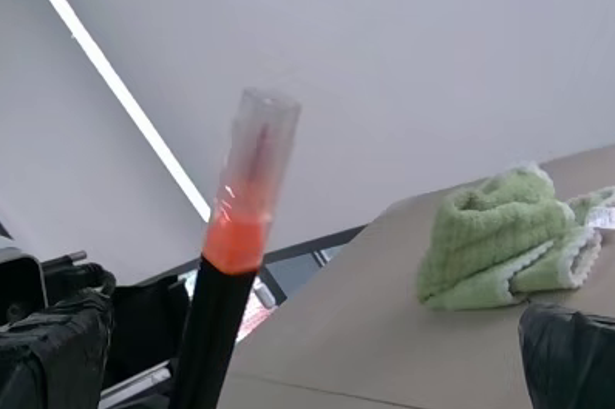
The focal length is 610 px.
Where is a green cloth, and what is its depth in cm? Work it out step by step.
Pixel: (509, 241)
Edges: (435, 223), (591, 265)
Span in pixels = √((591 - 435)² + (265 - 223)²) = 162 px
Physical span ≈ 11.4 cm
Depth = focal length · physical span / span in pixels = 610 · 11.4 / 162 = 42.9 cm
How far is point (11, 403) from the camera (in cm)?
6.5
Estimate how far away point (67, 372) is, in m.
0.081
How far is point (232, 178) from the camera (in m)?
0.134
